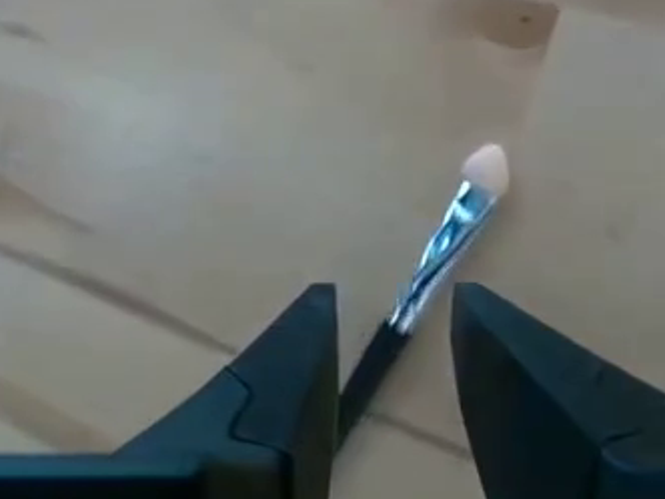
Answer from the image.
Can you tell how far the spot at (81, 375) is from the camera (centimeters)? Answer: 16.6 centimeters
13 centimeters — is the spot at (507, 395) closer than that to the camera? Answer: yes
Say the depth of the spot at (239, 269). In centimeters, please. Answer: 14.6 centimeters
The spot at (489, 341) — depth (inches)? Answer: 3.4 inches
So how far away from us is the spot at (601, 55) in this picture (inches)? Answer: 4.5 inches
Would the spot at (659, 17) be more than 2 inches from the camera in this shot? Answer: yes
